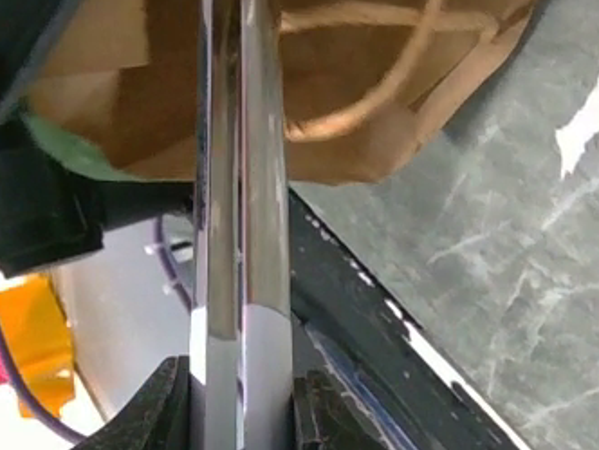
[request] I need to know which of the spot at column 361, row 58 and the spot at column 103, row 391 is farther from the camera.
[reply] The spot at column 103, row 391
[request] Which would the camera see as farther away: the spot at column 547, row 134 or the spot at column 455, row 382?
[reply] The spot at column 455, row 382
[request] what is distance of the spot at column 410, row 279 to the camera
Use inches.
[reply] Approx. 13.0 inches
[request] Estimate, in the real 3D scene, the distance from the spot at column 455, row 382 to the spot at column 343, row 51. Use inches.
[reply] Approx. 5.8 inches
